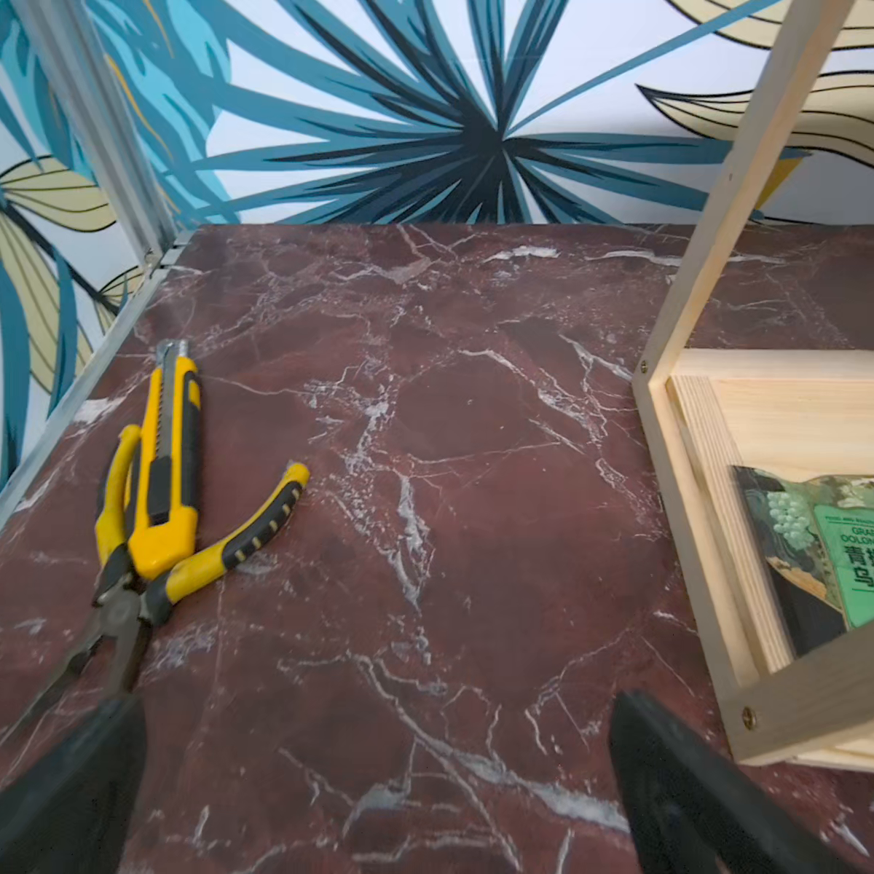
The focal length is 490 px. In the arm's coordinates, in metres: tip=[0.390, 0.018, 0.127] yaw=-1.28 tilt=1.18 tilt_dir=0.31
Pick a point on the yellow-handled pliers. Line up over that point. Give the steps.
Yellow-handled pliers: at (258, 526)
Where the gripper would land: (390, 795)
Offset right in the image ≈ -0.062 m
Offset up in the image ≈ 0.100 m
Image right, in the arm's axes = (cos(yaw), sin(yaw)) = (cos(-1.28), sin(-1.28)) = (0.287, -0.958)
Image up, in the arm's axes = (-sin(yaw), cos(yaw)) = (0.958, 0.287)
Move = offset right × image right + offset up × image up = -0.062 × (0.287, -0.958) + 0.100 × (0.958, 0.287) = (0.078, 0.088) m
New position = tip + move = (0.390, 0.018) + (0.078, 0.088) = (0.468, 0.106) m
Distance to move = √(0.078² + 0.088²) = 0.118 m
Already lined up (within 0.02 m)? 0.118 ≥ 0.02, so no
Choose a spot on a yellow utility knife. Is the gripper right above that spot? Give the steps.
Yellow utility knife: at (174, 454)
Where the gripper would land: (390, 795)
Offset right in the image ≈ -0.113 m
Offset up in the image ≈ 0.141 m
Image right, in the arm's axes = (cos(yaw), sin(yaw)) = (cos(-1.28), sin(-1.28)) = (0.287, -0.958)
Image up, in the arm's axes = (-sin(yaw), cos(yaw)) = (0.958, 0.287)
Move = offset right × image right + offset up × image up = -0.113 × (0.287, -0.958) + 0.141 × (0.958, 0.287) = (0.103, 0.149) m
New position = tip + move = (0.390, 0.018) + (0.103, 0.149) = (0.493, 0.167) m
Distance to move = √(0.103² + 0.149²) = 0.181 m
Lined up (within 0.02 m)? 0.181 ≥ 0.02, so no
